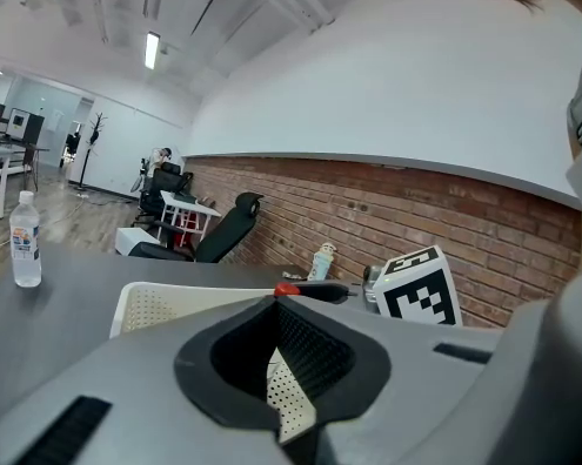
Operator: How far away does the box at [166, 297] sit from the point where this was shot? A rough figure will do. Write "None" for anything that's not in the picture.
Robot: 25 centimetres
